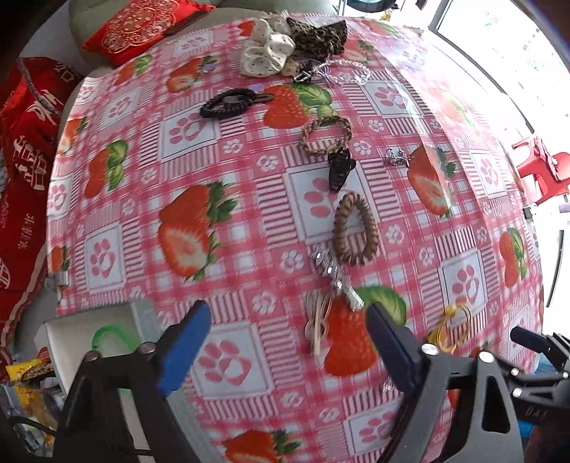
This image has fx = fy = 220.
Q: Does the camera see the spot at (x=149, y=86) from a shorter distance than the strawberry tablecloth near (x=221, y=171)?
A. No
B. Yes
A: A
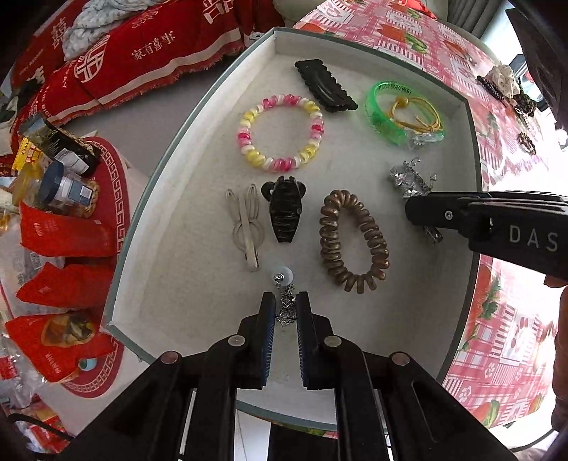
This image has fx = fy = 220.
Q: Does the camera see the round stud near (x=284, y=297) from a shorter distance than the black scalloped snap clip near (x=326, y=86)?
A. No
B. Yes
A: B
